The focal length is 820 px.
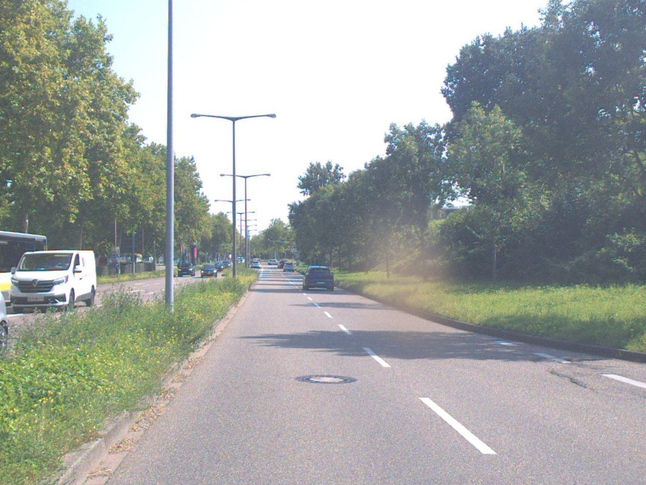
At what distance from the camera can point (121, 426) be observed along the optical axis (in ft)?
22.6

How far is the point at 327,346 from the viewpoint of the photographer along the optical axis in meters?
15.5

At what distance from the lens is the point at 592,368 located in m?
12.8

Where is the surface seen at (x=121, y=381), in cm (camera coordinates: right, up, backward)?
(-216, -141, -872)

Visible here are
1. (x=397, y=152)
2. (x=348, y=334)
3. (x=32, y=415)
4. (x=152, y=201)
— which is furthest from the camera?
(x=152, y=201)

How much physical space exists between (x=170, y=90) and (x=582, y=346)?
980 centimetres

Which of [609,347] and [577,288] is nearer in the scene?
[609,347]

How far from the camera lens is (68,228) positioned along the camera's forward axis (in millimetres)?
65125

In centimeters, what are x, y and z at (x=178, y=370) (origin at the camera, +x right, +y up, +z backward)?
(-186, -156, -1049)

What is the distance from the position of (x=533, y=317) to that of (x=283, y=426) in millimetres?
13193

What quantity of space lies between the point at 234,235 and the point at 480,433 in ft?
143

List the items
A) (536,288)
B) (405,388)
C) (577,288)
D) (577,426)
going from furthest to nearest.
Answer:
(536,288), (577,288), (405,388), (577,426)

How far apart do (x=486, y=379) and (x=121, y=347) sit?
16.0ft

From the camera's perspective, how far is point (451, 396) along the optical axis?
9.91 metres

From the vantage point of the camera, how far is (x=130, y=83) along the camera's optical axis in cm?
4907

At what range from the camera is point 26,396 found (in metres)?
6.71

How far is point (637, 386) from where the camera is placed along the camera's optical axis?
11.0 m

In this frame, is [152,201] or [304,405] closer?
[304,405]

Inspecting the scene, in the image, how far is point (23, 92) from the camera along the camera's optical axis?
104ft

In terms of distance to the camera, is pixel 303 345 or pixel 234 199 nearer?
pixel 303 345

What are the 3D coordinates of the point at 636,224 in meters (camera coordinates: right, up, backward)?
(12.01, 0.63, -31.60)

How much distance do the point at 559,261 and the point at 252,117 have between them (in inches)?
898

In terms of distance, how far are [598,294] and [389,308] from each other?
7819 millimetres
